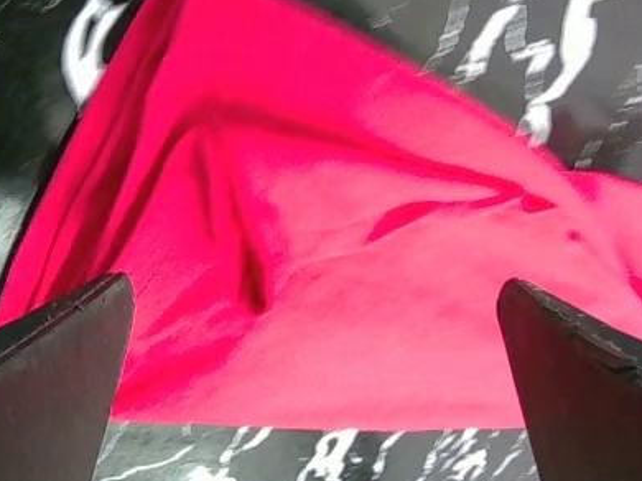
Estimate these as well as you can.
Does the camera see point (13, 188) at a greater distance than point (395, 140)? no
Of point (65, 249) and point (372, 205), which one is farther from the camera? point (372, 205)
Point (124, 374) is how far from the camera? 19.8 centimetres, roughly.
Find the distance between point (264, 45) and the camera. 17.0 centimetres from the camera.
Estimate how far from the lens point (336, 480) is. Somewhere near 31.2 centimetres.
